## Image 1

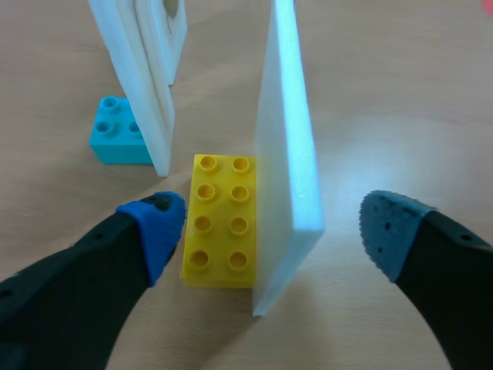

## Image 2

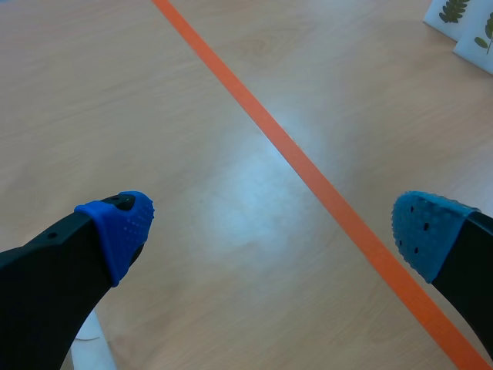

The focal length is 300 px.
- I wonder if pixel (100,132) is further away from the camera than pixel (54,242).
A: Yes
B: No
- A
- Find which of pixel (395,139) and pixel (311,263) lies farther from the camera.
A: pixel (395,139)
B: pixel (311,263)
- A
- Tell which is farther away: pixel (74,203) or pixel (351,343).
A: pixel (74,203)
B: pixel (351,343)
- A
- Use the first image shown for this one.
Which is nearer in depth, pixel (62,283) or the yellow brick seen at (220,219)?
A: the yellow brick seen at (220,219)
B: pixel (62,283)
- B
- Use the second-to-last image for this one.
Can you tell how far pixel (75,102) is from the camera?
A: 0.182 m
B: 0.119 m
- A
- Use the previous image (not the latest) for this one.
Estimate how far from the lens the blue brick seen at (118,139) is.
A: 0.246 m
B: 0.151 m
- B
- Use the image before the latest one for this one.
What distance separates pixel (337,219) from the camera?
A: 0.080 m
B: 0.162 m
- B
